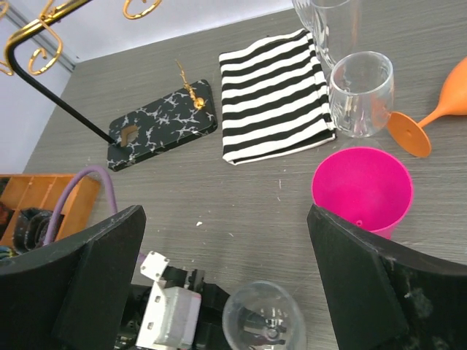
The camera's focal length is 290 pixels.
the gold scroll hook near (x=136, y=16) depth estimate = 0.325 m
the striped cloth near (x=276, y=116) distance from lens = 0.518 m
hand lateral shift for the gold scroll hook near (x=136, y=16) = 0.104 m to the left
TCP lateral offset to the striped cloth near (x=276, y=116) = 0.086 m to the right
